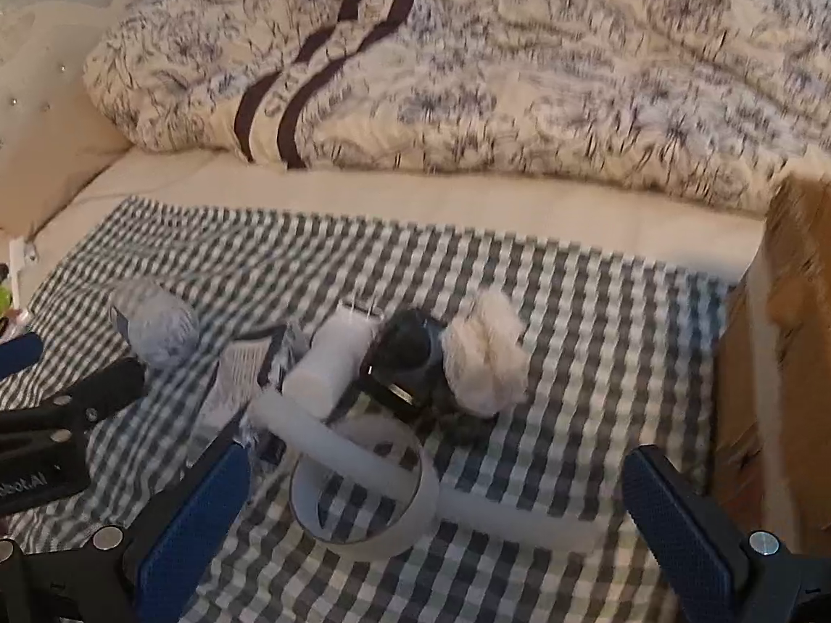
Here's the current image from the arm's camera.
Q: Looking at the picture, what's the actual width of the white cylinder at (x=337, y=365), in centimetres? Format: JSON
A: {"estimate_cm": 3.5}
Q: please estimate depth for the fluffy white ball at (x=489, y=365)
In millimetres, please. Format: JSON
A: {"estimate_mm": 251}
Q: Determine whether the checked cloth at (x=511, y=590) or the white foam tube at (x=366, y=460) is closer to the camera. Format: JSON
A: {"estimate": "checked cloth"}
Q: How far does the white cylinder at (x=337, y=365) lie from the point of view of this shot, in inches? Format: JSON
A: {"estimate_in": 10.5}
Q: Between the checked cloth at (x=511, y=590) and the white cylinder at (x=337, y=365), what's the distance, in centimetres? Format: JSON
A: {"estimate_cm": 16.6}
